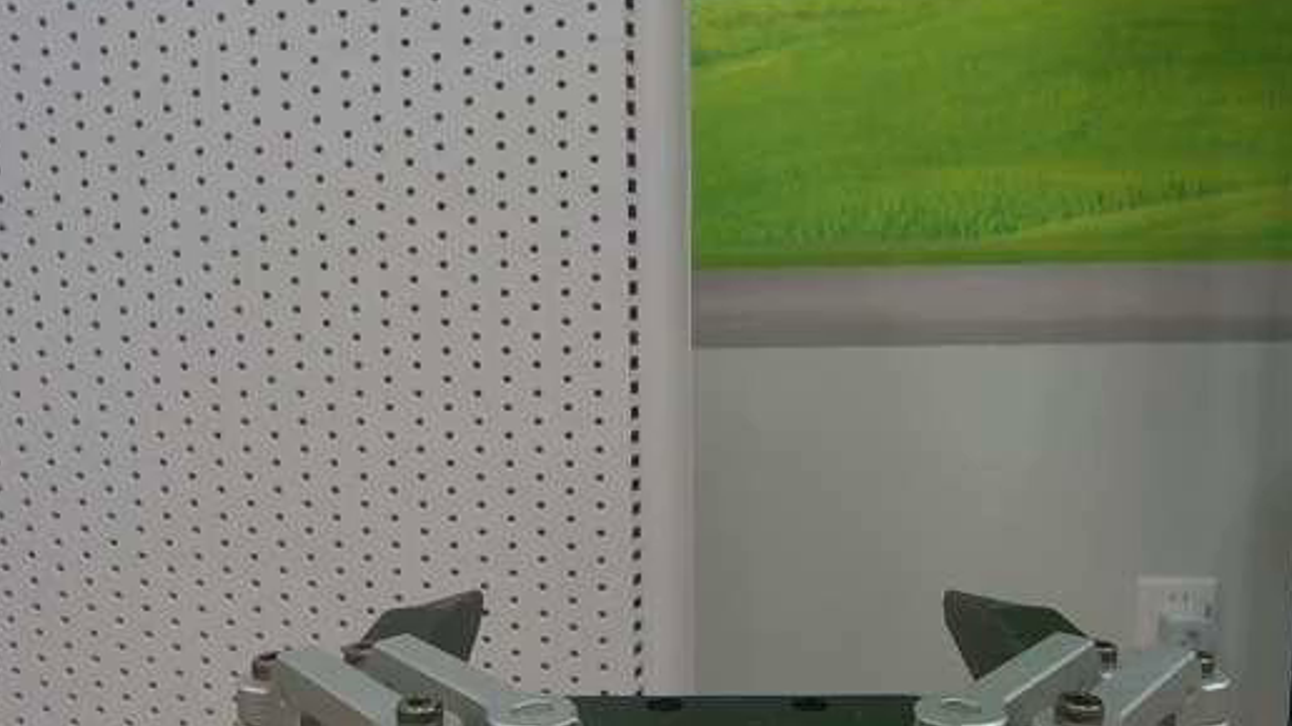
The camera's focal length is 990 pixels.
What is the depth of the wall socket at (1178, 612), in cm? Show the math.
Real size ≈ 8.3 cm
Endpoints: (1138, 611), (1218, 614)
Size in the image = √((1218 - 1138)² + (614 - 611)²) = 80 px
Depth = focal length × real size / size in the image = 990 × 8.3 / 80 = 102.7 cm
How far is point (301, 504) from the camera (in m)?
0.57
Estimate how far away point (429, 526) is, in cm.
56.6
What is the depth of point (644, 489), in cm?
56.6
